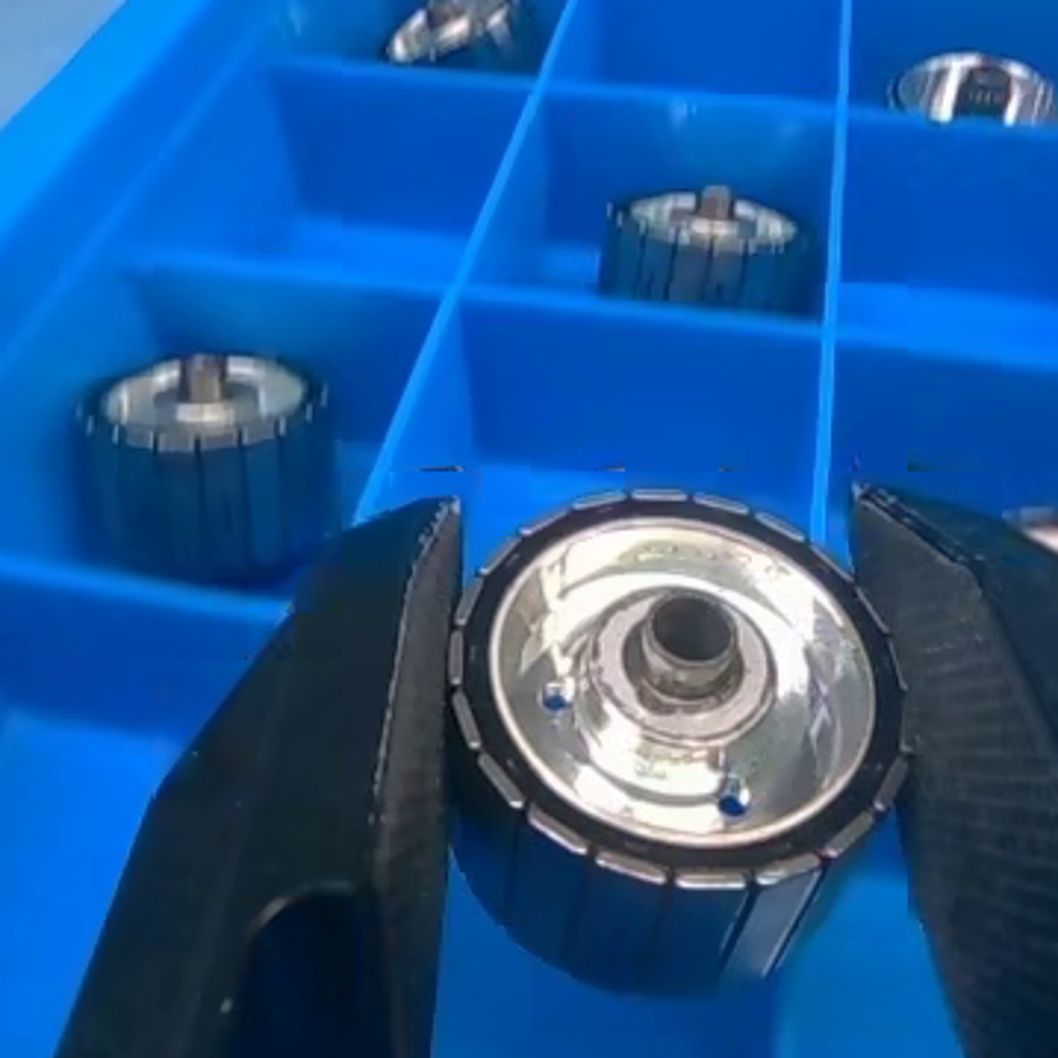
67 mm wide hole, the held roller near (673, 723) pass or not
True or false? True.
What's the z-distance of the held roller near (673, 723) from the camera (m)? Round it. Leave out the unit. 0.09
